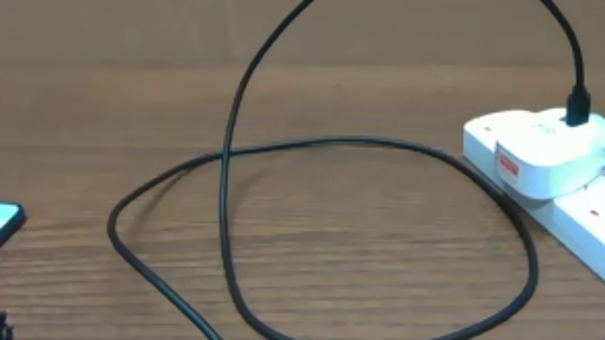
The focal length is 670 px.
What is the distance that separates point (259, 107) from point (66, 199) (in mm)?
175

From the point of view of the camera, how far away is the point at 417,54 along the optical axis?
2.019ft

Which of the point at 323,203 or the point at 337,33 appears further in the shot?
the point at 337,33

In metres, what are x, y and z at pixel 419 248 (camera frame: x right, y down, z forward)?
(0.069, 0.046, 0.394)

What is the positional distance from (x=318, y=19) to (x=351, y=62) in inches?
2.06

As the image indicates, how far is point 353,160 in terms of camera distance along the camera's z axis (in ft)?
1.579

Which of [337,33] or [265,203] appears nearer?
[265,203]

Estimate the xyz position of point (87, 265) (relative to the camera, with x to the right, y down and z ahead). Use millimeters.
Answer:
(-125, 55, 406)

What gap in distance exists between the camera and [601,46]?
1.911 feet

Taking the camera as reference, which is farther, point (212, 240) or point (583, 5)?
point (583, 5)

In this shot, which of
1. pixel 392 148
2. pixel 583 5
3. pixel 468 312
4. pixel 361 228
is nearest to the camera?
pixel 468 312

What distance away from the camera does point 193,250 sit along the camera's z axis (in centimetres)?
40.9

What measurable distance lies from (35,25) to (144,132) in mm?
217

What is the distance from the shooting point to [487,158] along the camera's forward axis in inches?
17.24

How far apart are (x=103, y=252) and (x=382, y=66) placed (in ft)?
1.051

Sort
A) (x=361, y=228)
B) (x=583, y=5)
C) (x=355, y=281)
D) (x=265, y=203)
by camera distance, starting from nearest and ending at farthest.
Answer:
(x=355, y=281) < (x=361, y=228) < (x=265, y=203) < (x=583, y=5)

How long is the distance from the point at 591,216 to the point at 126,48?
1.540 feet

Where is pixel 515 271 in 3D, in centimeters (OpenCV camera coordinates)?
(11.9, 5.6, 37.2)

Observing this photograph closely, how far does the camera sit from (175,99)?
23.20 inches

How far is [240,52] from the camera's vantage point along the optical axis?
2.109 ft

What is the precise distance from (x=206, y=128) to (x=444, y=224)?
0.717 ft

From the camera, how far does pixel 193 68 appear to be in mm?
645

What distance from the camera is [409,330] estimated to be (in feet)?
1.120
